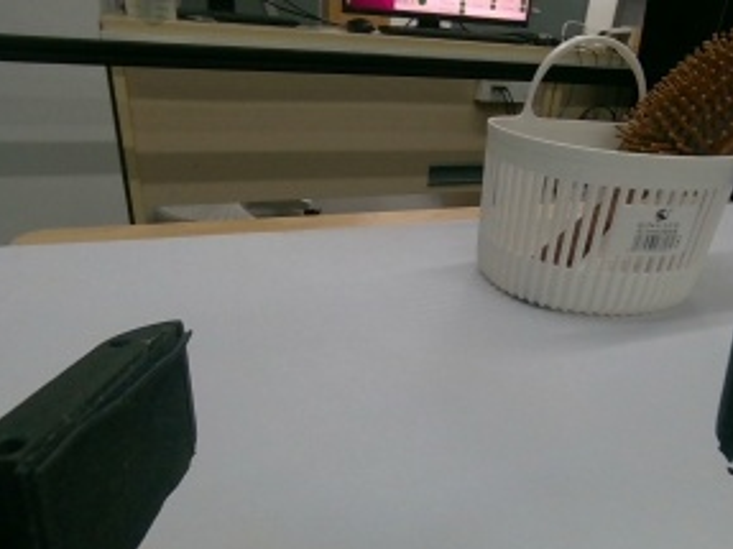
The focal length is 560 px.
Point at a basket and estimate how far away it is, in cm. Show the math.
Pixel: (601, 213)
Opposite edges: (488, 137), (713, 227)
Size in pixels = √((713 − 488)² + (227 − 137)²) = 242 px
Actual size ≈ 14.3 cm
Depth = focal length × actual size ÷ size in pixels = 560 × 14.3 ÷ 242 = 33.1 cm
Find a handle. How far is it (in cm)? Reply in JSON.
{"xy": [573, 42], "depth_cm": 37.1}
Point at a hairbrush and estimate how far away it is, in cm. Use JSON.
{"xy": [731, 88], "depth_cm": 34.2}
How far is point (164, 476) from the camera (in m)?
0.08
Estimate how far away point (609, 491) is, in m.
0.21
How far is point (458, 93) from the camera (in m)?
1.54
